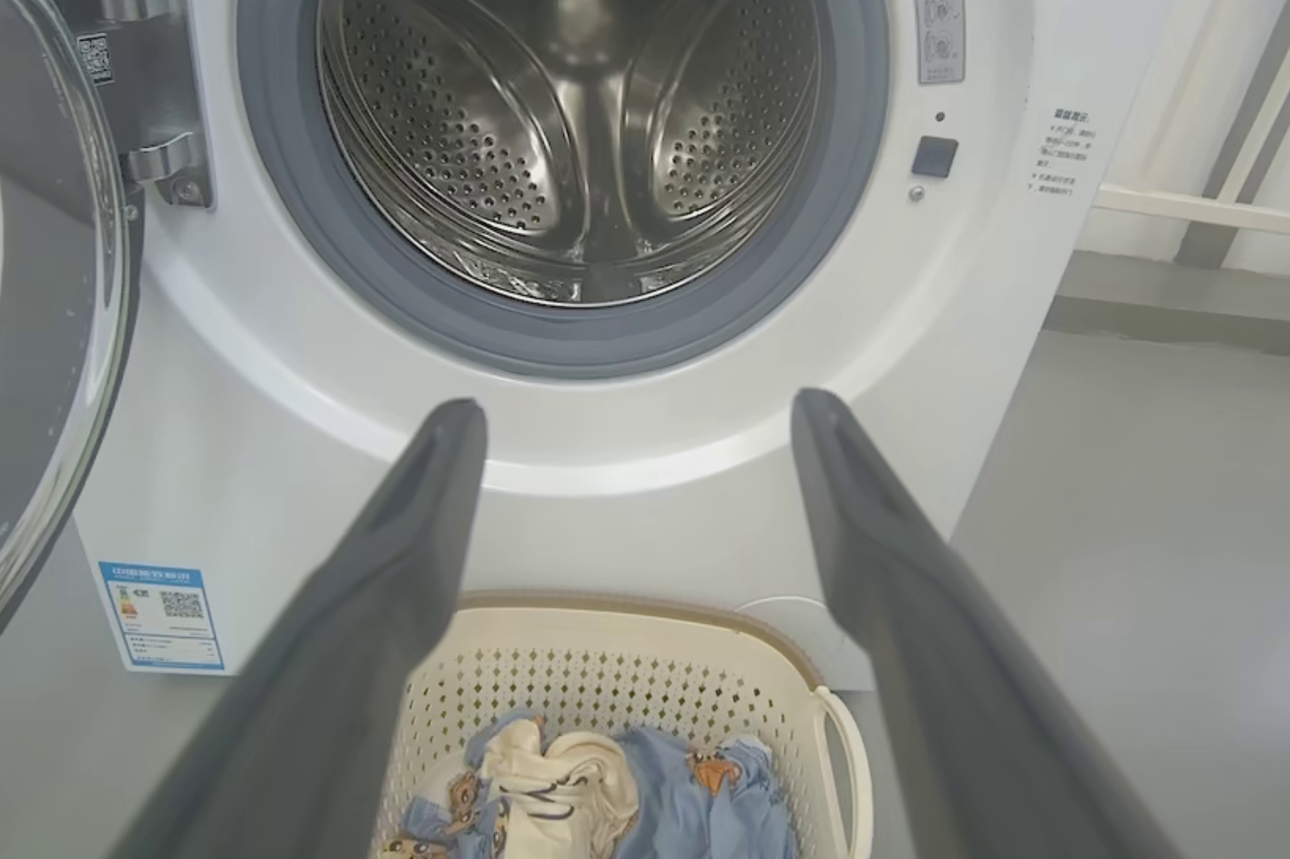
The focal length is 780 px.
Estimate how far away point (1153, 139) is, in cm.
141.9
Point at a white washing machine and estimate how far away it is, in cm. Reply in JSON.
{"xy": [592, 55], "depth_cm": 72.5}
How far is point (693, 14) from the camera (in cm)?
71.5
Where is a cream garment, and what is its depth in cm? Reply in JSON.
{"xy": [571, 788], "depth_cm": 47.4}
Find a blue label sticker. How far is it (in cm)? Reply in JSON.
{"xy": [158, 596], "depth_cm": 52.5}
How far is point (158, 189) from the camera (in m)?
0.405
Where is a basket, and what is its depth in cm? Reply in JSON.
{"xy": [691, 675], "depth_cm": 56.1}
